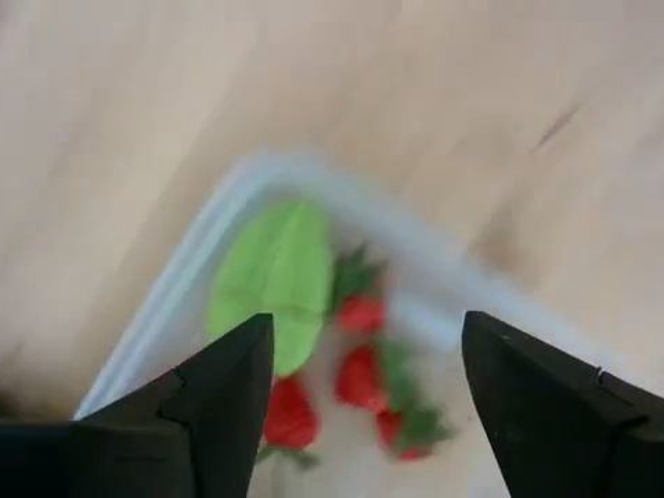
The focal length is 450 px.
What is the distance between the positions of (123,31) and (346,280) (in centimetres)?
14.9

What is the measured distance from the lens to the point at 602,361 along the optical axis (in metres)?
0.256

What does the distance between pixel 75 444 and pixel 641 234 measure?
0.281 metres

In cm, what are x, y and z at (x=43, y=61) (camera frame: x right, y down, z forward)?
(-12.5, -8.1, 18.8)

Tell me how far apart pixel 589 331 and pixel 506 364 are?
204 millimetres

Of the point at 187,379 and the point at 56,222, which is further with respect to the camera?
the point at 56,222

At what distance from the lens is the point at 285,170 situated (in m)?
0.211

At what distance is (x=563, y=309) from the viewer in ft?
0.807

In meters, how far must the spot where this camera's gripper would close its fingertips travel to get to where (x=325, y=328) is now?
0.106

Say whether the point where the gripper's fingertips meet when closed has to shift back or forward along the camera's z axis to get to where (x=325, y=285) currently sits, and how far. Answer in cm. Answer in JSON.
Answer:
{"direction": "forward", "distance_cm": 7.7}

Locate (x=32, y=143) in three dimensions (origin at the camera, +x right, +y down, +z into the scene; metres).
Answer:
(-0.133, -0.047, 0.193)

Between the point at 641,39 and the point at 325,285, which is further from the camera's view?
the point at 641,39

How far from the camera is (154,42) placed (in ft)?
0.635

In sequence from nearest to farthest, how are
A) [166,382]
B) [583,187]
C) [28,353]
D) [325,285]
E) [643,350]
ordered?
1. [166,382]
2. [325,285]
3. [28,353]
4. [583,187]
5. [643,350]

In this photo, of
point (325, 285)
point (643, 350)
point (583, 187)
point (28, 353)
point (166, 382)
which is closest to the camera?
point (166, 382)

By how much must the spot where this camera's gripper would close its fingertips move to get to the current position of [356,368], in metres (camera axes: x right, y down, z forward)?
(0.005, 0.037, 0.103)

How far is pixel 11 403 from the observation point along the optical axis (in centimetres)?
21.3

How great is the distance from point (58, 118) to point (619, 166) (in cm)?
27.4

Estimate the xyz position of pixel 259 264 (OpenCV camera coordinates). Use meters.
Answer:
(-0.029, 0.006, 0.178)

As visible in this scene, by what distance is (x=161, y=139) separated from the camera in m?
0.201

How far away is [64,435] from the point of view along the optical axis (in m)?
0.037

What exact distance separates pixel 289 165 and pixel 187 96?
2.17 inches

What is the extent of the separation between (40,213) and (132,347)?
7.5cm

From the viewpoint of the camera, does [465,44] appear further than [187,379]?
Yes

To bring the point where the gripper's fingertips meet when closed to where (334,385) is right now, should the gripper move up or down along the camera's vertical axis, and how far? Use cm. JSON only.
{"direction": "down", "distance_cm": 4.6}

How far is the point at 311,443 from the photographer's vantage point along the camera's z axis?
0.208 metres

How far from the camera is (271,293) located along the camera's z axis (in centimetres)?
17.8
